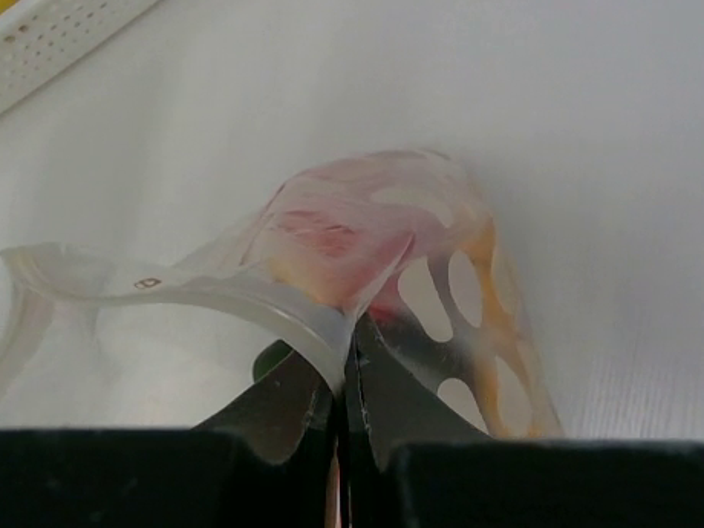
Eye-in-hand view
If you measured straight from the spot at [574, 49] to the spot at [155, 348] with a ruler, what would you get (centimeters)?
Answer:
About 32.4 cm.
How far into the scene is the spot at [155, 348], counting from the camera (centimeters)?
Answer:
About 38.9 cm.
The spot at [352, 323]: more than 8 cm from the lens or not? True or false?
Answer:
True.
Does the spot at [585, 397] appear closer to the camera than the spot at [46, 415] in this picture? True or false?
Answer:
True.
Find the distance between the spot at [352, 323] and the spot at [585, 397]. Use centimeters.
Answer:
About 24.0 cm.
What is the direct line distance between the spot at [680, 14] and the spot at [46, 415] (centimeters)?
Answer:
About 47.3 cm.
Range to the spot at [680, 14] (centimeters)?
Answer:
About 35.0 cm.
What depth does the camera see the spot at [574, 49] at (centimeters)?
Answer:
About 36.1 cm.
